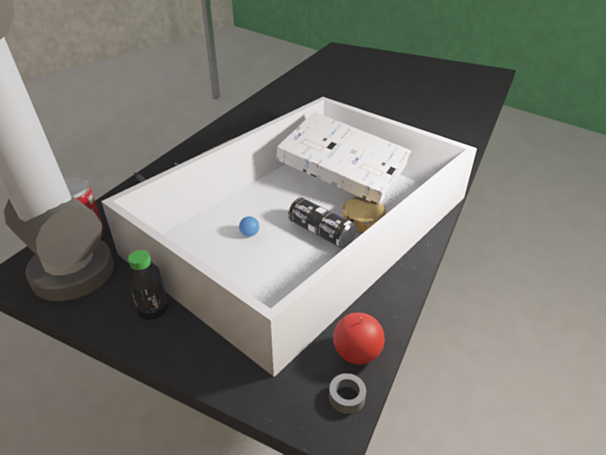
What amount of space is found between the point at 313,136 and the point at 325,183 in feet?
0.367

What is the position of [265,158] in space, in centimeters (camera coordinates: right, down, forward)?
(-8.5, -15.5, 106.6)

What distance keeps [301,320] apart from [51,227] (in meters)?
0.398

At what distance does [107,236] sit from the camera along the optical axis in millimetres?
917

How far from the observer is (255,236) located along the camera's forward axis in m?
0.913

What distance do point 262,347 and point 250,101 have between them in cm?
96.0

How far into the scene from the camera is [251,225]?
888 mm

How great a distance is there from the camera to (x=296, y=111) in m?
1.091

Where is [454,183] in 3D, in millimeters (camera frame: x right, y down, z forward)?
(303, -88, 939)

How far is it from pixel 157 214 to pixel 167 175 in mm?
78

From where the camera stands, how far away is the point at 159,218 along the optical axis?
89.7cm

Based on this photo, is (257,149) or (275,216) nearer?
(275,216)

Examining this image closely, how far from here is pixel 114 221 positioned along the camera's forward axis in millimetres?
805

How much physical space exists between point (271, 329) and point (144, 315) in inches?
10.00

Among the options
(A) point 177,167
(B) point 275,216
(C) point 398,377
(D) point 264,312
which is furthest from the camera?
(C) point 398,377

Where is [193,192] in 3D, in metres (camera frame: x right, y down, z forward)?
(-0.218, -0.069, 0.938)

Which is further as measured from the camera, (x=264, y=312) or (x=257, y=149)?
(x=257, y=149)

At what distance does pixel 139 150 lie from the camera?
2.693 metres

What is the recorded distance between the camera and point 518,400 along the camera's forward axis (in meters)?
1.454

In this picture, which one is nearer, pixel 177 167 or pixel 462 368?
pixel 177 167

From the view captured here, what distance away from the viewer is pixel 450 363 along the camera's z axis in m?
1.559

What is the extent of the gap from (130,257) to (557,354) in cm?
147.8

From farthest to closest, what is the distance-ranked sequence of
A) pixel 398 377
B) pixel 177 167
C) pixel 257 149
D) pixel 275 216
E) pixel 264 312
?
1. pixel 398 377
2. pixel 257 149
3. pixel 275 216
4. pixel 177 167
5. pixel 264 312
